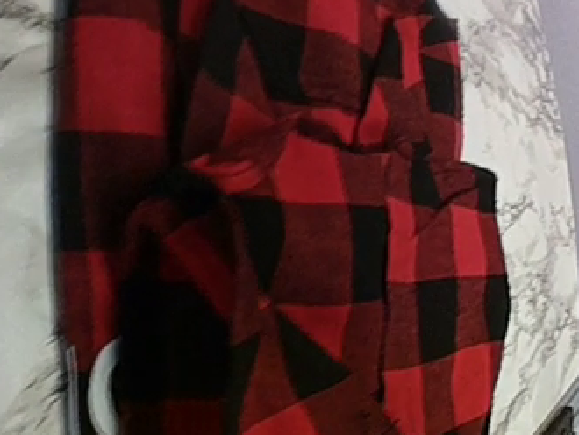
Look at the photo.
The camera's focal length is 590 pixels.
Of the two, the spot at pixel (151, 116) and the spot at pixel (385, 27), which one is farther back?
spot at pixel (385, 27)
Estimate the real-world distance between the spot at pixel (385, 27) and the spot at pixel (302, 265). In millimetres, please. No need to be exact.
175
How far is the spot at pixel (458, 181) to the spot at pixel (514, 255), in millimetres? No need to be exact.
170
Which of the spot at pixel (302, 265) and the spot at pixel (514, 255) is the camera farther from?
spot at pixel (514, 255)
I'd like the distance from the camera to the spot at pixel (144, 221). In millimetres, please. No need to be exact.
166
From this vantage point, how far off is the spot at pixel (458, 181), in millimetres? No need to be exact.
340
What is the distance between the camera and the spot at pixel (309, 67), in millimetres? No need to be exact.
264
